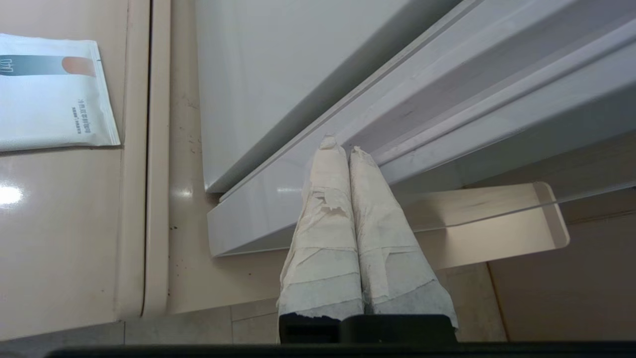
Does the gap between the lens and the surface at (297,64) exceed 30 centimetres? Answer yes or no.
No.
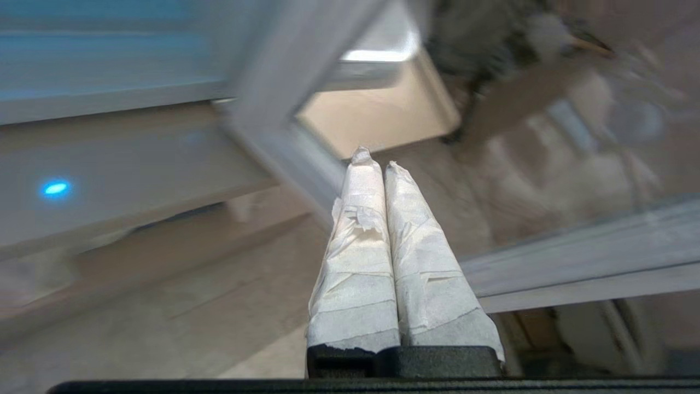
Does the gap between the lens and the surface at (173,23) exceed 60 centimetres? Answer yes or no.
No.
